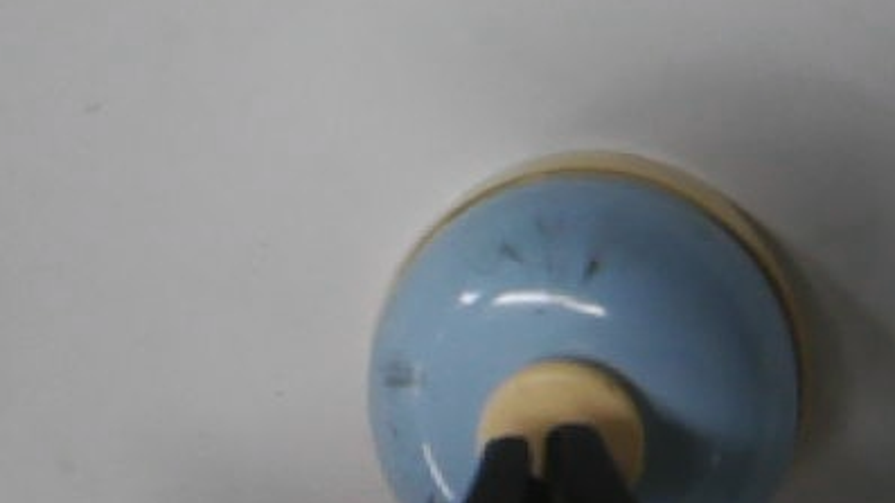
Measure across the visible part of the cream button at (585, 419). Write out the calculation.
Actual size ≈ 1.8 cm
Edge pixels: (483, 410), (642, 425)
Size in the image = sqrt((642 - 483)^2 + (425 - 410)^2) = 160 px
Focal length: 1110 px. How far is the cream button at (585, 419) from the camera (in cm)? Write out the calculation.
Depth = focal length * actual size / size in the image = 1110 * 1.8 / 160 = 12.5 cm
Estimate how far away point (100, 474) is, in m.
0.183
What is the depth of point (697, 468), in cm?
13.7
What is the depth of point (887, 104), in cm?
16.1
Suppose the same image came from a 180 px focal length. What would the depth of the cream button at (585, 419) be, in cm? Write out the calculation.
Depth = focal length * actual size / size in the image = 180 * 1.8 / 160 = 2.0 cm
